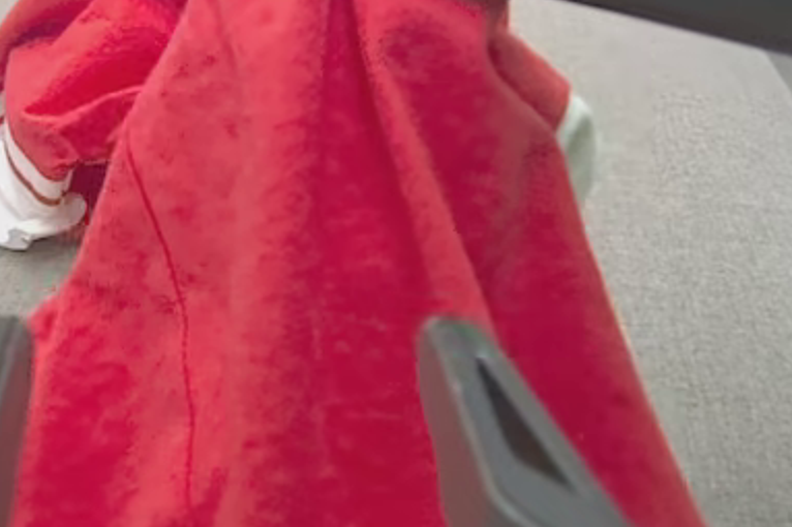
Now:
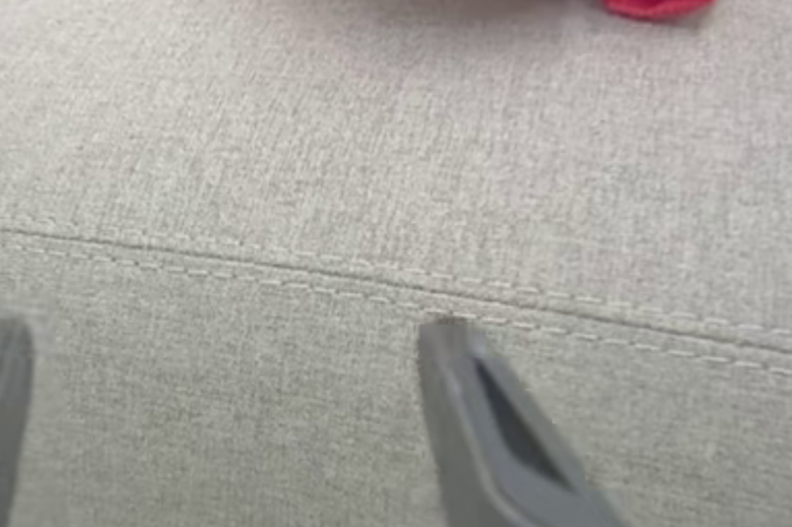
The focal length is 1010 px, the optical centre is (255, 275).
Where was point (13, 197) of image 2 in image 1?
out of view
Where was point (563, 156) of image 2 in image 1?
hidden
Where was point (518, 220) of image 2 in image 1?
out of view
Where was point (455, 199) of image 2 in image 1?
hidden
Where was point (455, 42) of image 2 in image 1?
hidden
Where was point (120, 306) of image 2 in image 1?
out of view
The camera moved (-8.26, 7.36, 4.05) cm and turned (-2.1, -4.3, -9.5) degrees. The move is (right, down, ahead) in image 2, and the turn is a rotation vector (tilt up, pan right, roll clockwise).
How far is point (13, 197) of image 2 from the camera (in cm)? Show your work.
In image 1: out of view, so can't triangulate
Depth by eye ≈ 27.8 cm
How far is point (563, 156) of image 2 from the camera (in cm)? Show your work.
In image 1: hidden, so can't triangulate
Depth by eye ≈ 25.2 cm
